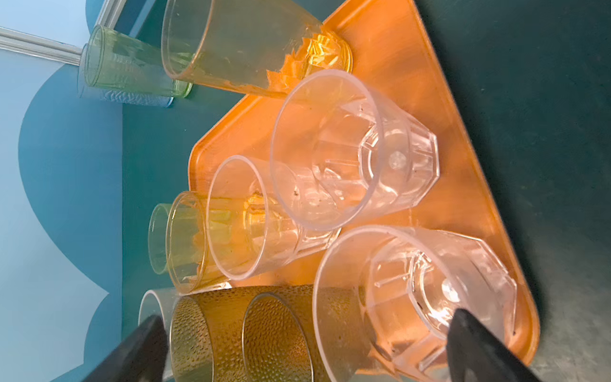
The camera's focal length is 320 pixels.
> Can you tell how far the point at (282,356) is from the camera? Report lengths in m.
0.262
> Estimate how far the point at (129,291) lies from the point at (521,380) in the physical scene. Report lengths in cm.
76.7
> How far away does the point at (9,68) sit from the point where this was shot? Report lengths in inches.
27.7
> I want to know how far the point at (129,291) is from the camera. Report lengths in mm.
699
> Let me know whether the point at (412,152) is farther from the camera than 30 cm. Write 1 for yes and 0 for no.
0
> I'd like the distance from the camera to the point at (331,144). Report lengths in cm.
23.4
